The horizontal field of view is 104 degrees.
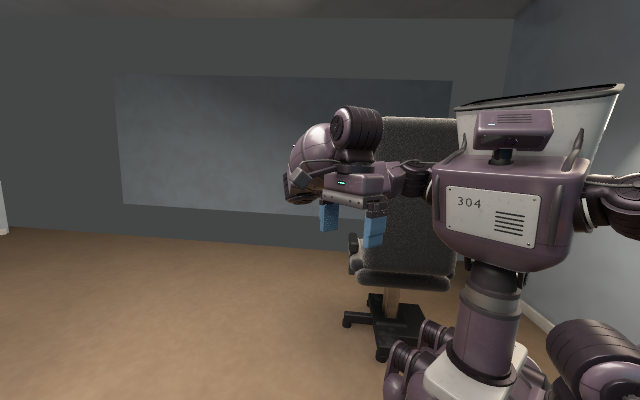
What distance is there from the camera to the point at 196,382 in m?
1.344

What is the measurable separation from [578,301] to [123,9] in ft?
15.998

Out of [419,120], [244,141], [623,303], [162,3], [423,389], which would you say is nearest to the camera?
[423,389]

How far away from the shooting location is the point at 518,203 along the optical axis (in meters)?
0.570

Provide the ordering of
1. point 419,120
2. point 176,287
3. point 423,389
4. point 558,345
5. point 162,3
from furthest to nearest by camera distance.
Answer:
1. point 162,3
2. point 176,287
3. point 419,120
4. point 423,389
5. point 558,345

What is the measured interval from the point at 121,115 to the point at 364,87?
510.1 centimetres

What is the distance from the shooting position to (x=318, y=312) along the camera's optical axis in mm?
2001

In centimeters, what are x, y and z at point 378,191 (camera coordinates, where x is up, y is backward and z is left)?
(1.4, -39.9, -9.3)

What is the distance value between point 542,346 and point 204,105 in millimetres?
5952

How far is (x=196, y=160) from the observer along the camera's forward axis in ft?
17.466

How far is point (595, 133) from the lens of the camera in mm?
577

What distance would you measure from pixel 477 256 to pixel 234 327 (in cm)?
168.3

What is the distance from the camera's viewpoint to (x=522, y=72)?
235.5cm

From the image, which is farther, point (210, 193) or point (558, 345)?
point (210, 193)

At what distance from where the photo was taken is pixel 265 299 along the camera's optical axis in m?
2.146

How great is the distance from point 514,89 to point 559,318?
2051 mm

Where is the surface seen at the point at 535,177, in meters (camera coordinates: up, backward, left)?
(0.048, -0.532, -0.458)

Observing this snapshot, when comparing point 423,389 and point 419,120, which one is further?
point 419,120

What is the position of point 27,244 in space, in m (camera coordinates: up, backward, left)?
(-0.546, -3.072, 3.591)

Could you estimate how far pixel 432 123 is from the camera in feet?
4.098

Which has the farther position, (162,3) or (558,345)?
(162,3)

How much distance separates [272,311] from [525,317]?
6.814 feet

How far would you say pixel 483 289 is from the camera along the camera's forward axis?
0.734m
